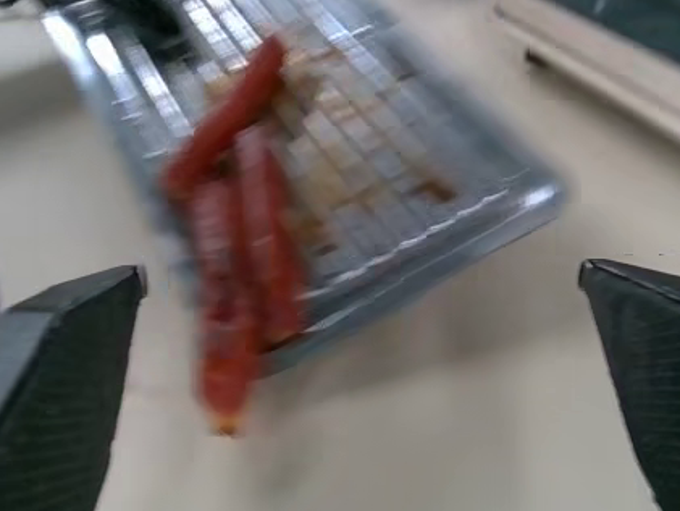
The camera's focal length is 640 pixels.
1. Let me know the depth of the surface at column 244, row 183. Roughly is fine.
22 centimeters or so.
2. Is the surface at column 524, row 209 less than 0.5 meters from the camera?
yes
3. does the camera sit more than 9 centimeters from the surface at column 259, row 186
yes
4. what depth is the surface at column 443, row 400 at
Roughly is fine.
Somewhere near 22 centimeters.
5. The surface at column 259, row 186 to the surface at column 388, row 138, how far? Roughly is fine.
I'd say 6 centimeters.
